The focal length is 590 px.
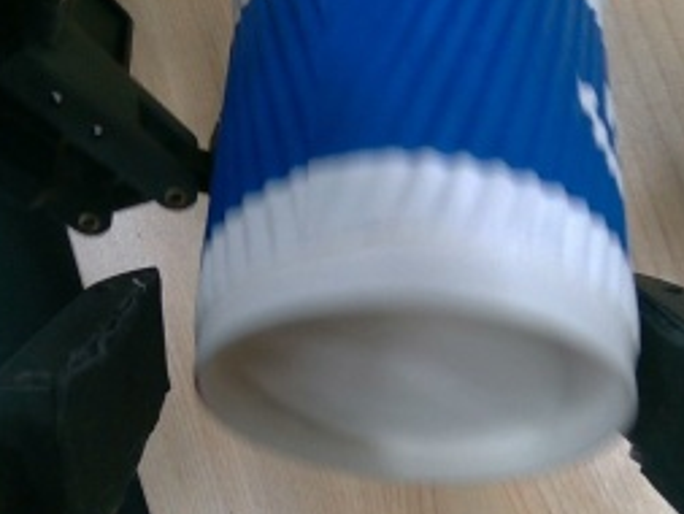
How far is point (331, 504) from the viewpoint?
182 millimetres

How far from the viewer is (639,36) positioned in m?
0.179

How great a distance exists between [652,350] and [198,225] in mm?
145

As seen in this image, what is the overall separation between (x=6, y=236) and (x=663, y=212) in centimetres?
21.1

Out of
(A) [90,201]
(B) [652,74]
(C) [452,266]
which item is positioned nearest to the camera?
(C) [452,266]

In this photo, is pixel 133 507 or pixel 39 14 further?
pixel 133 507

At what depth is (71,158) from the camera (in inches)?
4.37

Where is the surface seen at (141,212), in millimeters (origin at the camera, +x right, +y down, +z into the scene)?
(-66, -15, 193)

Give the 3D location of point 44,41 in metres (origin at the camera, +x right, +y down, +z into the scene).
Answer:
(-0.047, -0.034, 0.092)

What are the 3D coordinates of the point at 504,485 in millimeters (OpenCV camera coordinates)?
(49, 69, 176)

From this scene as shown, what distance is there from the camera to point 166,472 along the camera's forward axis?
18.8cm

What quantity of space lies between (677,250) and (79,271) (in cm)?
18.8

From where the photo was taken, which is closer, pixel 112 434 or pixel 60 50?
pixel 112 434

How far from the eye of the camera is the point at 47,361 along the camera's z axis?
6.4 cm

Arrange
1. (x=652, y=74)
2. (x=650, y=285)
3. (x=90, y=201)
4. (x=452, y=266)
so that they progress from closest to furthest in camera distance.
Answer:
1. (x=452, y=266)
2. (x=650, y=285)
3. (x=90, y=201)
4. (x=652, y=74)

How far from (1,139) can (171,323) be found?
9.5 cm

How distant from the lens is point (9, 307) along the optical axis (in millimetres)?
198

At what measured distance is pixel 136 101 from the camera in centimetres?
10.4

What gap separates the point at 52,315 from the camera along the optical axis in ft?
0.642

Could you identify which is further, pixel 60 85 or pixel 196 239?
pixel 196 239

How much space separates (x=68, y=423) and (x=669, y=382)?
72mm

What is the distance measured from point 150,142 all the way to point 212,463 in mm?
119

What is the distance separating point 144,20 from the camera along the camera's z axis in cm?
19.7
